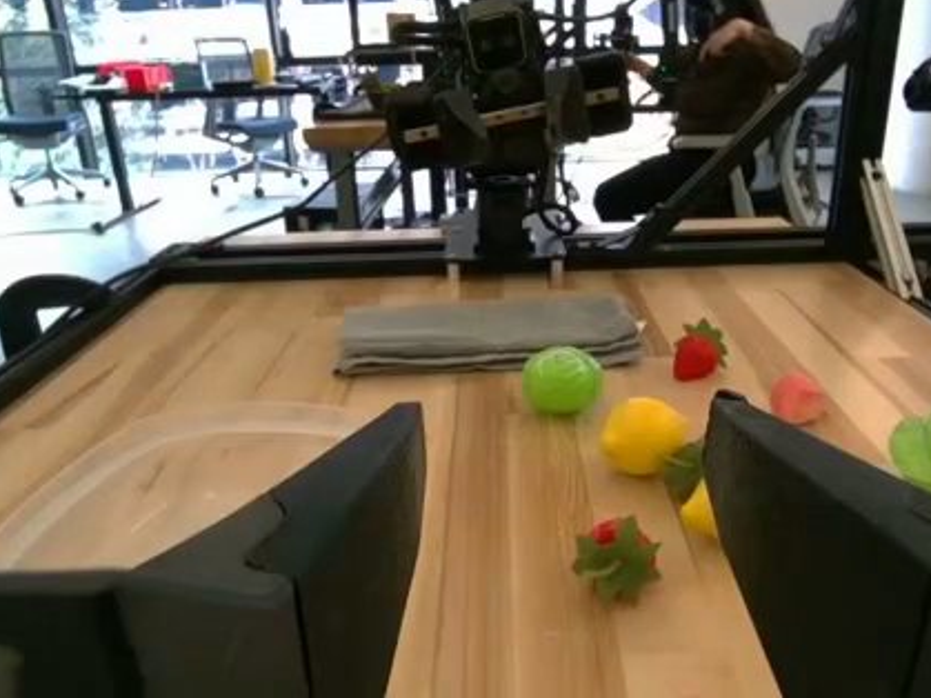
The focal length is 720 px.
For alignment with the strawberry located at <701, 350>, the direction of travel is right.
The estimated depth of the strawberry located at <701, 350> from the camera is five hundred fourteen millimetres.
